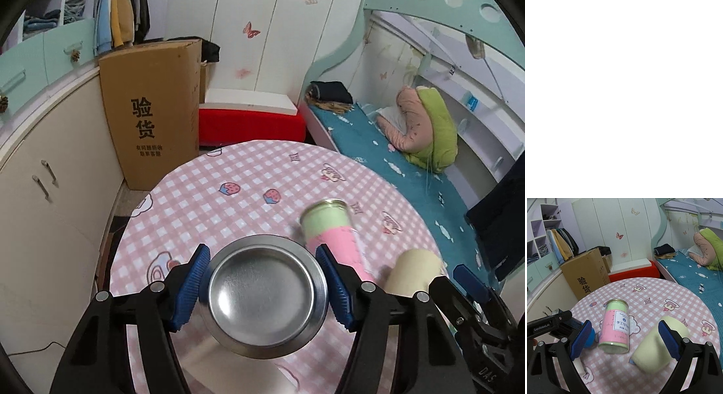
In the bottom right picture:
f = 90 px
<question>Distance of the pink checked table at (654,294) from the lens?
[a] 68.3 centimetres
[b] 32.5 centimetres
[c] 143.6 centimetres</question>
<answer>[b]</answer>
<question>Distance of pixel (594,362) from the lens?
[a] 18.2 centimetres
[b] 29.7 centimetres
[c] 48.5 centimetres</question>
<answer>[a]</answer>
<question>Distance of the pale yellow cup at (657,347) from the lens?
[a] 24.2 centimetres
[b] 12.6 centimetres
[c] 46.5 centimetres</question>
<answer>[b]</answer>
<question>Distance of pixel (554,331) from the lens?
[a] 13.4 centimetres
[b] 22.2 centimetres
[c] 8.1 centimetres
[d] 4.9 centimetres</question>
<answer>[a]</answer>
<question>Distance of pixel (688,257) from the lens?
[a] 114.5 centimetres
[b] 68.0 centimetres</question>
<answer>[a]</answer>
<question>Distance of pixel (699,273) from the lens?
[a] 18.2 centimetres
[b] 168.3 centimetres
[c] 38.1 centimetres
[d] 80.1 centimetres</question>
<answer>[d]</answer>
